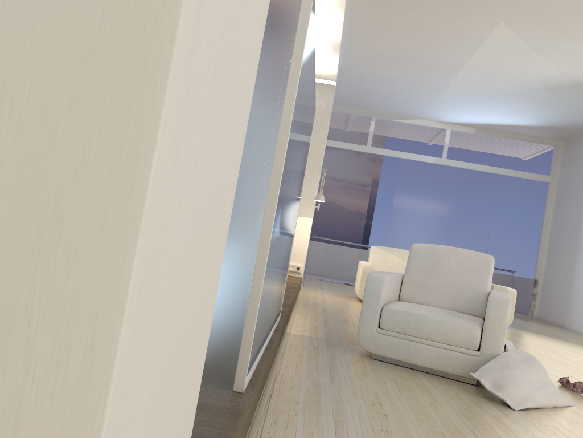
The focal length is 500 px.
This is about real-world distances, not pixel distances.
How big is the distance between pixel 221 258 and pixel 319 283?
8.88 meters

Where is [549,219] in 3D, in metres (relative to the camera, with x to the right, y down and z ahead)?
(5.16, 0.01, 10.09)

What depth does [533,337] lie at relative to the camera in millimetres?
6487

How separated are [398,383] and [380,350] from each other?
20.0 inches

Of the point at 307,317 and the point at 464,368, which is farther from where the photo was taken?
the point at 307,317

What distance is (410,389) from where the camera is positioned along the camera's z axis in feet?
9.05

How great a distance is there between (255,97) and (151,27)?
54.3 inches

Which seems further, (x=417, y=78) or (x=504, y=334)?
(x=417, y=78)

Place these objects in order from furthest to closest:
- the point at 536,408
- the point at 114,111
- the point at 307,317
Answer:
the point at 307,317 → the point at 536,408 → the point at 114,111

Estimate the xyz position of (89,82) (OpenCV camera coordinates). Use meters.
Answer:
(-0.15, -0.10, 0.37)

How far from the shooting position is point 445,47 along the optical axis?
266 inches

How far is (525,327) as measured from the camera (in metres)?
7.76

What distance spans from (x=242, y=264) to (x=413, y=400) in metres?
1.39

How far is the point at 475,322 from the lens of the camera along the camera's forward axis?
3229 millimetres

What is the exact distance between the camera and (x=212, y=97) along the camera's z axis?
19.6 inches

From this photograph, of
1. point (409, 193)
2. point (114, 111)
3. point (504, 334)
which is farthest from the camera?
point (409, 193)

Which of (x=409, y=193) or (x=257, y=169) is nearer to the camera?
(x=257, y=169)

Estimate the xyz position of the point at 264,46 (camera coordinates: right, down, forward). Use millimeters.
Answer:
(-93, -591, 1733)

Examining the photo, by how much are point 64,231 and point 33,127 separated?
81mm

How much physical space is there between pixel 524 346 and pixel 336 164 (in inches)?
449

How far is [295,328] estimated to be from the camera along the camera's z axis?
405 centimetres

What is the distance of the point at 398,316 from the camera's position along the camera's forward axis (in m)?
3.33

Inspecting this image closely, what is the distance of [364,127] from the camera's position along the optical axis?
37.6 ft
